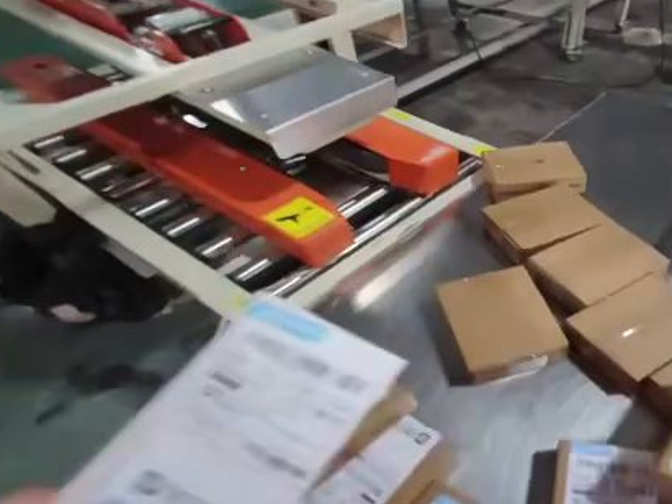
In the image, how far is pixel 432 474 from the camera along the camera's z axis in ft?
1.65

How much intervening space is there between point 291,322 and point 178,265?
604mm

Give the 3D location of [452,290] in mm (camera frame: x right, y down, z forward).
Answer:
(133, 61, 613)

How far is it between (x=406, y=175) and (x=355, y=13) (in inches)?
12.92

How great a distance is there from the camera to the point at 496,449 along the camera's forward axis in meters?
0.53

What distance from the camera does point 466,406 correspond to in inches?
22.92

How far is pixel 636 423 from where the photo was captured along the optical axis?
20.17 inches

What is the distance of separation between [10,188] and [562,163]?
77.9cm

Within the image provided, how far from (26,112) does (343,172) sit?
0.42 m

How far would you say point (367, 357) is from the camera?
0.831ft

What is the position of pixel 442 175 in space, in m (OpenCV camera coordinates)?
(0.157, -0.156, 0.792)

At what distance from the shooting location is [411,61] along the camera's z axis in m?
2.94

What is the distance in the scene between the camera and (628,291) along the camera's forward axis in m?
0.55

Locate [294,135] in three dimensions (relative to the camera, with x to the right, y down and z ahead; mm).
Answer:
(-45, -181, 644)

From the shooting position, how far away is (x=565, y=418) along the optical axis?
0.52m

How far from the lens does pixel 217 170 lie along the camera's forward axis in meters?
0.84
